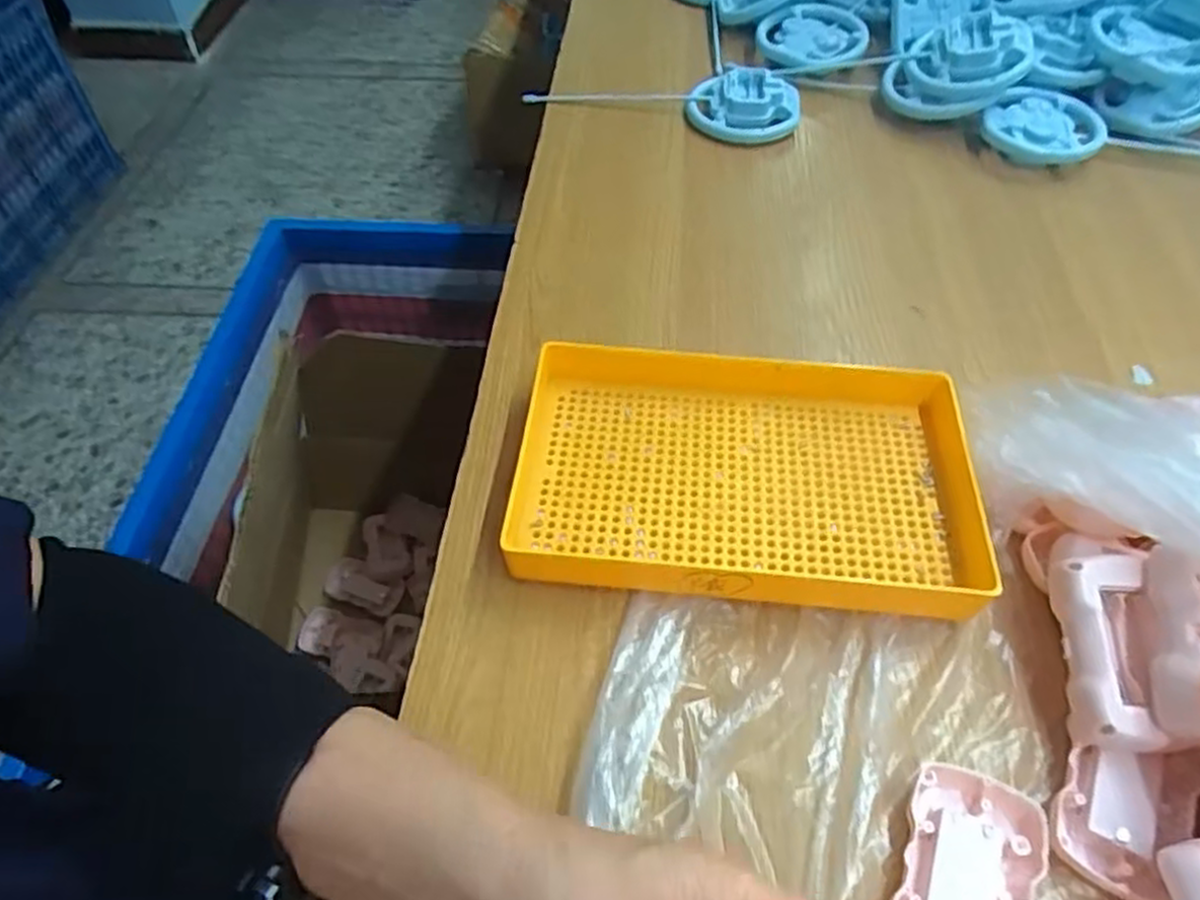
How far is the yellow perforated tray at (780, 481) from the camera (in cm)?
42.2
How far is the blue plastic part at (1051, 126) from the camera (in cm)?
65.4
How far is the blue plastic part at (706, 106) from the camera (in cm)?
68.3
